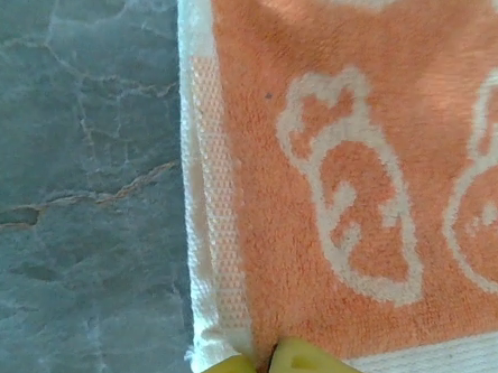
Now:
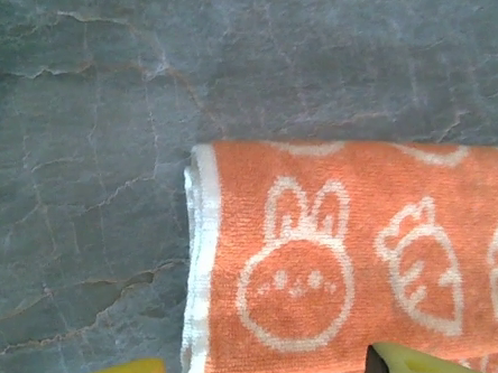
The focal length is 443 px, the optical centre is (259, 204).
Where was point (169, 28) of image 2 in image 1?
out of view
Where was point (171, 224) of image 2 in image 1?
[74, 132]
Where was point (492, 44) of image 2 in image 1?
out of view
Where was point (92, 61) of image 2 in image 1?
out of view
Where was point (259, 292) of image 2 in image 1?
moved
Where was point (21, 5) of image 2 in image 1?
out of view
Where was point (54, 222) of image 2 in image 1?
out of view
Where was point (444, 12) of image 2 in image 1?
out of view
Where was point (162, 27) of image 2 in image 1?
out of view
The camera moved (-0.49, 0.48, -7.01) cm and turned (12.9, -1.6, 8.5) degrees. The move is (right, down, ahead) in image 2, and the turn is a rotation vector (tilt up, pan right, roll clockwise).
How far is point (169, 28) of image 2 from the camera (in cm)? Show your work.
Match in image 1: out of view, so can't triangulate
Estimated depth ≈ 17.0 cm
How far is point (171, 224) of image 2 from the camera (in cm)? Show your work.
Match in image 1: (74, 132)
Lens distortion: small
With the camera's turn undone = (74, 132) rotated by (-12.9, 1.6, -8.5) degrees = (88, 259)
Parallax in x = 88 - 171 = -83 px
Pixels from centre = 88 - 259 = -171 px
Depth = (focal length * move right - pixels from centre * move ahead) / parallax = (443 * (-0.49) - (-171) * (-7.01)) / (-83) = (-217.07 - 1198.71) / (-83) = -1415.78 / (-83) = 17.1 cm
